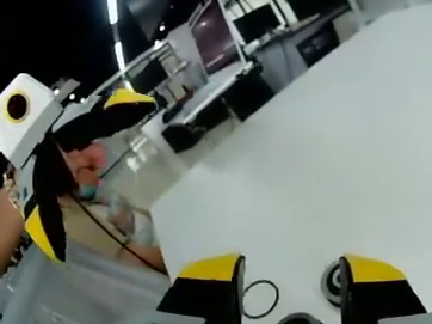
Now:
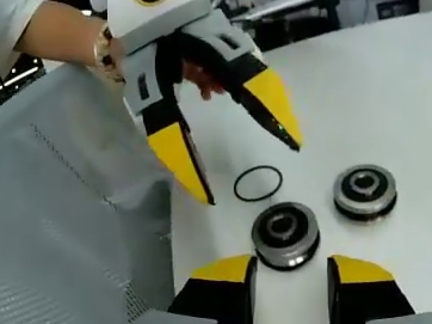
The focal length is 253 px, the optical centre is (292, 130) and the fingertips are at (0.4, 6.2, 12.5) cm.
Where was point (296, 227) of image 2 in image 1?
out of view
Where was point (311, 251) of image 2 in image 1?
out of view
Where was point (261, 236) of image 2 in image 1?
out of view
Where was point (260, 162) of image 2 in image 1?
[253, 277]
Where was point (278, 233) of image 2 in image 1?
out of view
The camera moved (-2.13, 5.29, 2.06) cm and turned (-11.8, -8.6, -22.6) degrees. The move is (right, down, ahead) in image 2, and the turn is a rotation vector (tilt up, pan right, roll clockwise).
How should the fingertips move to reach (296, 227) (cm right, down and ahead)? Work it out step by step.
Match in image 1: out of view, so can't triangulate
Estimated depth ~ 14.2 cm
Right of the camera ~ 0.3 cm
Down from the camera ~ 5.8 cm
From the fingertips = (right, down, depth) - fingertips = (0.3, 5.8, 14.2) - (0.4, 6.2, 12.5) = (-0.1, -0.4, 1.7) cm
Is that point where the fingertips would close? no
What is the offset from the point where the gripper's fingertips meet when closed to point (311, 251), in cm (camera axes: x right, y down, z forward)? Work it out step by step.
Match in image 1: out of view, so can't triangulate
Estimated depth ~ 13.6 cm
Right of the camera ~ 1.1 cm
Down from the camera ~ 7.1 cm
From the fingertips = (right, down, depth) - fingertips = (1.1, 7.1, 13.6) - (0.4, 6.2, 12.5) = (0.7, 0.9, 1.1) cm
Is that point where the fingertips would close? maybe
